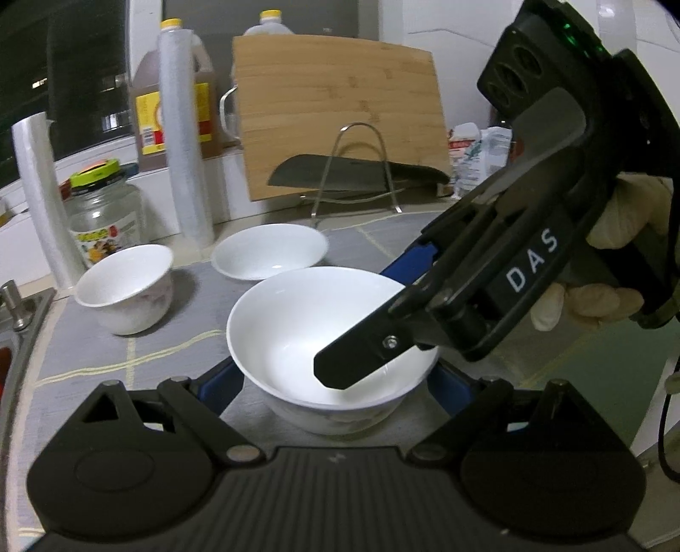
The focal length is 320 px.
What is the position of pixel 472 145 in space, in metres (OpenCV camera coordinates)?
(0.253, -0.260, 0.510)

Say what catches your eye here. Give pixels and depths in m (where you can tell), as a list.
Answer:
- wire stand (357, 174)
- cutting board (340, 114): 0.411 m
- white bowl (314, 335): 0.198 m
- grey mat (140, 352): 0.237 m

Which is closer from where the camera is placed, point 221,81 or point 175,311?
point 175,311

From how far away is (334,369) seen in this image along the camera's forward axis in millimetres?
114

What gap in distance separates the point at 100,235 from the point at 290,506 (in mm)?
379

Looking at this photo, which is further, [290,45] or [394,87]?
[394,87]

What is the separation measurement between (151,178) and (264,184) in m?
0.179

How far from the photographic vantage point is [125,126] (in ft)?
1.372

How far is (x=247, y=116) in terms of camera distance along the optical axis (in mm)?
362

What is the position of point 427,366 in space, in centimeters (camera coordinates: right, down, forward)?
(4.0, 3.6, 13.3)

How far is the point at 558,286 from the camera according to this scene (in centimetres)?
11.5

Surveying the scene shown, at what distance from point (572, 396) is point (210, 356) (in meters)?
0.241

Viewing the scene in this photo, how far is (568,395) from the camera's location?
2.78 inches

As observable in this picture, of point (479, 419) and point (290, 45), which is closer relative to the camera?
point (479, 419)

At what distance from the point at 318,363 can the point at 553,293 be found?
4.15 inches

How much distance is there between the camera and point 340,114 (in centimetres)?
41.1

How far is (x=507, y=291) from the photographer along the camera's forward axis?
74 millimetres

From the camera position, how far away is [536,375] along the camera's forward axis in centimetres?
21.4
